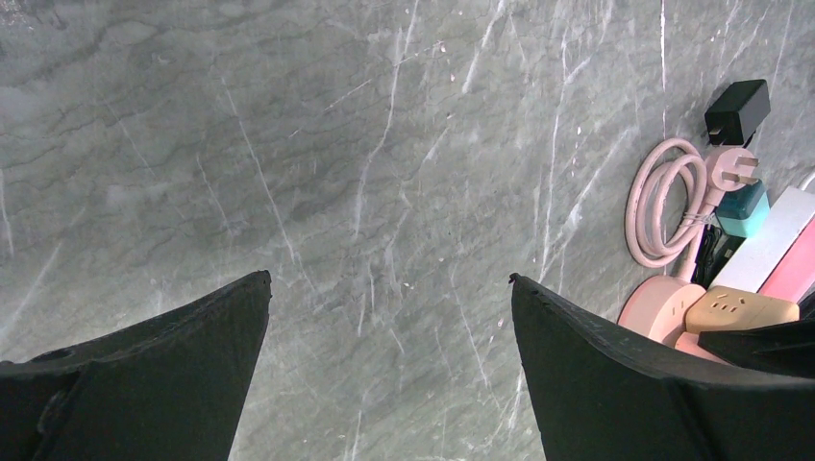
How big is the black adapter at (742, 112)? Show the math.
Physical size ≈ 5.8 cm
Endpoints: (704, 117), (769, 110)
Apparent size = √((769 − 704)² + (117 − 110)²) = 65 px
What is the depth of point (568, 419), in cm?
9.7
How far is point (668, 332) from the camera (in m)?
0.334
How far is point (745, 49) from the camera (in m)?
0.373
